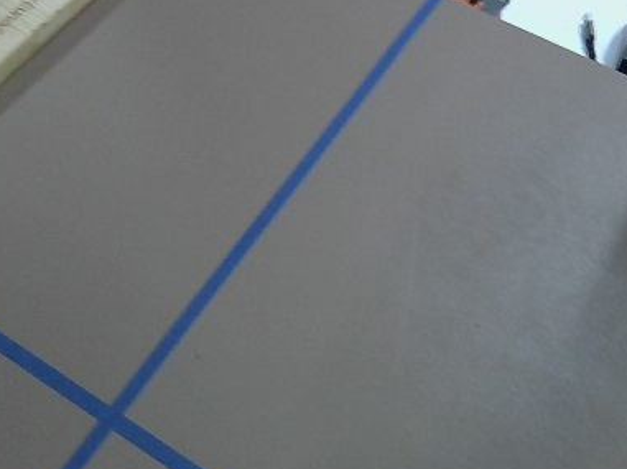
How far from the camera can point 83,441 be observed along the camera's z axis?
444 millimetres

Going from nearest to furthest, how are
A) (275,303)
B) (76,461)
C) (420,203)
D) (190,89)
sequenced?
1. (76,461)
2. (275,303)
3. (420,203)
4. (190,89)

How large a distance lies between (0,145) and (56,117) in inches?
1.66

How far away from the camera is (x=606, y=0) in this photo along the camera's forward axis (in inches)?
28.37

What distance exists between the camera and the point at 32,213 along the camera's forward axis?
515 millimetres

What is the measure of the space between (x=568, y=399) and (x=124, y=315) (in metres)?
0.275

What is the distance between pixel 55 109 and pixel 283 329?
0.238m

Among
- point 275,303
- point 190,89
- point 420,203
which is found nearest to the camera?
point 275,303

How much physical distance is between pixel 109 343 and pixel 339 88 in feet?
0.791

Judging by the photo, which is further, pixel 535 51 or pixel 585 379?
pixel 535 51

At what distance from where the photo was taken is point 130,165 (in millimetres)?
531

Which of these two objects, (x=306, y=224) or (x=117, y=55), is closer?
(x=306, y=224)

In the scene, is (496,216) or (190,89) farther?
(190,89)

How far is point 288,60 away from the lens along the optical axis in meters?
0.569

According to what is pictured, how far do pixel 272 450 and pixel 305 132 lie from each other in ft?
0.725

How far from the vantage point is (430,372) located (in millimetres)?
456

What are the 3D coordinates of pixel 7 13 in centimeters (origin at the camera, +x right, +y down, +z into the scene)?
(-22.8, -16.5, 57.7)

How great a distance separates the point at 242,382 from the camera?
1.500 feet

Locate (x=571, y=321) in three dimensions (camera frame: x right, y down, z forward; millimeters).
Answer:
(161, 54, 468)

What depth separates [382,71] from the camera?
562mm

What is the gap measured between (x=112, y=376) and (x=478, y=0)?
1.506ft

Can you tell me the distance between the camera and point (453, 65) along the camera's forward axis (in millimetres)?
564

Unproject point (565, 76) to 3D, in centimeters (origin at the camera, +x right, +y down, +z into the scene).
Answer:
(18.7, -11.7, 55.6)
